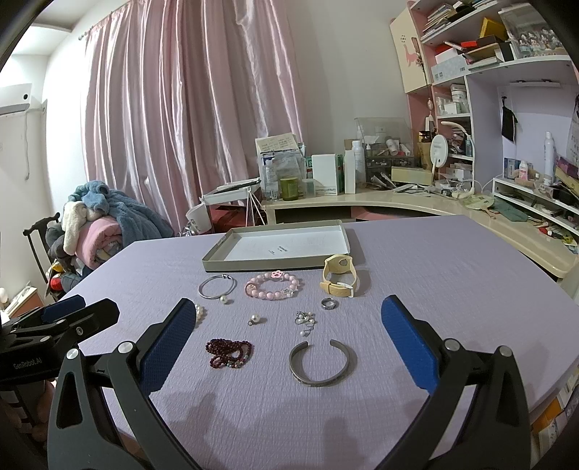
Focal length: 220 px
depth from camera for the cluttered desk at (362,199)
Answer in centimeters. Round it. 89 cm
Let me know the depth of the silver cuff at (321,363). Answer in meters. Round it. 0.22 m
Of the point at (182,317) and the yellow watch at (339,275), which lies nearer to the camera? the point at (182,317)
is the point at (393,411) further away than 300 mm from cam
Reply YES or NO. NO
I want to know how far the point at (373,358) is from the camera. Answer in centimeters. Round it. 21 cm
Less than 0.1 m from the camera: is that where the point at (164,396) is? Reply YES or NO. NO
